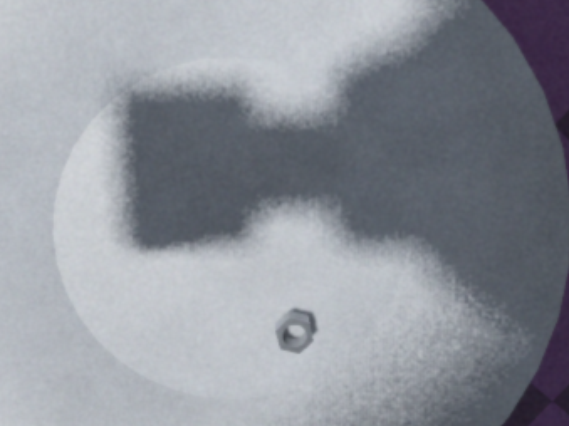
Left or right of the claw is the plate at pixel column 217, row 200? Answer: left
How far apart sideways are the gripper tips and the nut, and in what direction? Answer: right: 0.3 centimetres
how far till the fingertips are even with the spot at pixel column 336, row 129 Answer: about 6.6 centimetres
For alignment with the spot at pixel column 163, row 257, would you move the gripper left or right? Answer: left
What forward distance along the gripper's pointing direction separates the fingertips from the plate? Answer: about 6.6 centimetres
gripper has to go right for the spot at pixel column 336, row 129? Write 1 for yes and 0 for no. Answer: 1
